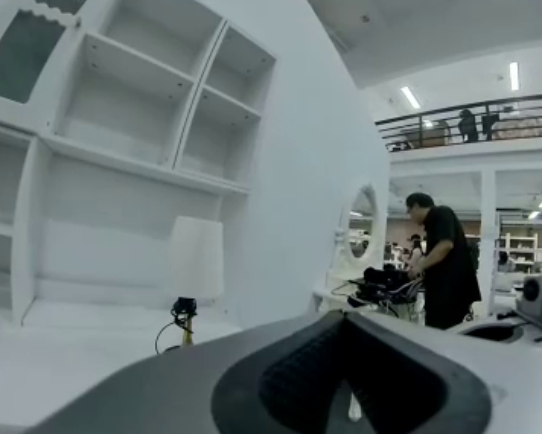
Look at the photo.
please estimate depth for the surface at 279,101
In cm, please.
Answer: 127.6 centimetres
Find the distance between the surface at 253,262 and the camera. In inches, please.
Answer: 49.4 inches
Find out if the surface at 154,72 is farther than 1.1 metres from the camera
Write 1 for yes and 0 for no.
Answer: 0
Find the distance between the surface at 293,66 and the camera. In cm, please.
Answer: 132.0 centimetres
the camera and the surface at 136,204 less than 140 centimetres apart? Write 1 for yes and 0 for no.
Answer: 1
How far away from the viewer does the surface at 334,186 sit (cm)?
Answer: 164.9 centimetres
